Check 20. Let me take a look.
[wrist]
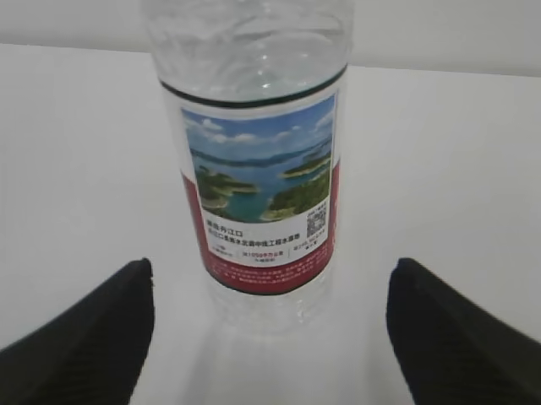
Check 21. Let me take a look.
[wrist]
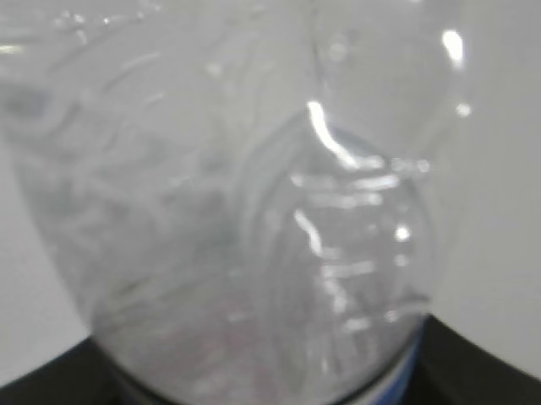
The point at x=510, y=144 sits 10.8 inches from the camera.
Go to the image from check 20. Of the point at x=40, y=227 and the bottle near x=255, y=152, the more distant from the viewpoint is the point at x=40, y=227.
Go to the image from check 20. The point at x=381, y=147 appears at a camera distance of 11.2 inches.
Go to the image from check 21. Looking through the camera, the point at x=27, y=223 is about 9.2 inches away.
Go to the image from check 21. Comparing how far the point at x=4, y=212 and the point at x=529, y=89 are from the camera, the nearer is the point at x=4, y=212.
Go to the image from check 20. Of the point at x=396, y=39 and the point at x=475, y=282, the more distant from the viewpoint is the point at x=396, y=39.
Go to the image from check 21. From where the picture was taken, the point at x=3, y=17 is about 9.3 inches away.
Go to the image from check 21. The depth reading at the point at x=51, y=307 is 9.9 inches.
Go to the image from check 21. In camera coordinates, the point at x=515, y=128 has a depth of 10.9 inches.
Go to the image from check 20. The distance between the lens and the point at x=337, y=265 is 8.1 inches.
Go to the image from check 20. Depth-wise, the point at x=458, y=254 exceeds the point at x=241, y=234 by 2.9 inches.
